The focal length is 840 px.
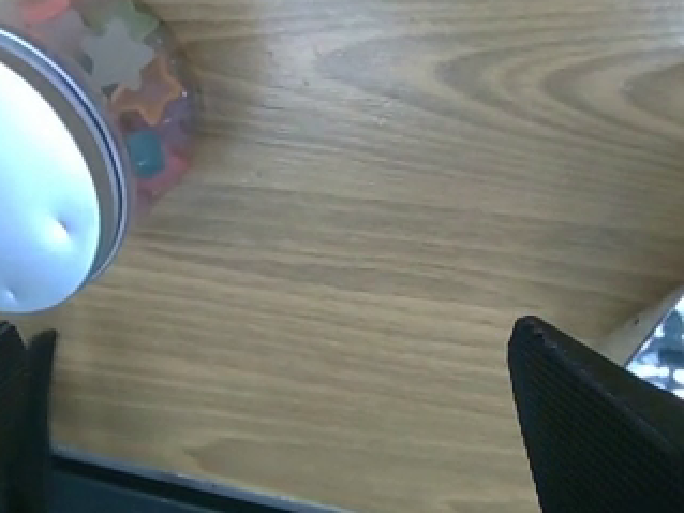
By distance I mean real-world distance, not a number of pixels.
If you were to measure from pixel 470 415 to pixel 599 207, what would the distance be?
0.09m

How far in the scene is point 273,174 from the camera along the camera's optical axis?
0.27 metres

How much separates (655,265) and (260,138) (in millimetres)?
127

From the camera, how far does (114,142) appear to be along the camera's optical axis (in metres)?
0.21

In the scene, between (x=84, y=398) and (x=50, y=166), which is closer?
(x=50, y=166)

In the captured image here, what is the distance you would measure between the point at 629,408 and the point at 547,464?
0.101ft

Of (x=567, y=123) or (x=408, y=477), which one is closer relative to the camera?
(x=567, y=123)

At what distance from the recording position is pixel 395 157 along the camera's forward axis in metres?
0.26

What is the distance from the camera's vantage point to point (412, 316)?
289 millimetres

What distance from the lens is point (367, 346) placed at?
0.983ft

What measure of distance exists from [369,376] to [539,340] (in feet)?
0.58

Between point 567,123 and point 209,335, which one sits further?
point 209,335

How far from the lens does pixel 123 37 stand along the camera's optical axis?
24.1 cm

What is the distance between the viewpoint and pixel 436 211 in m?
0.27

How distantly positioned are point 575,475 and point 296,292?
186mm

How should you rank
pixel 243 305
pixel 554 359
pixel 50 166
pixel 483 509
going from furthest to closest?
pixel 483 509
pixel 243 305
pixel 50 166
pixel 554 359

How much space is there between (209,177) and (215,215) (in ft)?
0.05

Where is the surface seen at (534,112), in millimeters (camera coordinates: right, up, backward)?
(55, 41, -243)

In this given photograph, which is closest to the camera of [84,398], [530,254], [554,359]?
[554,359]

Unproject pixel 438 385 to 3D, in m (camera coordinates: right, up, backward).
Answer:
(0.034, -0.045, -0.301)

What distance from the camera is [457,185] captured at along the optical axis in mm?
261

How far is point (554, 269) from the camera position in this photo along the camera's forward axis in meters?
0.27

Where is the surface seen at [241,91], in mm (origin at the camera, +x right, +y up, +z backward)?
(-32, 52, -261)
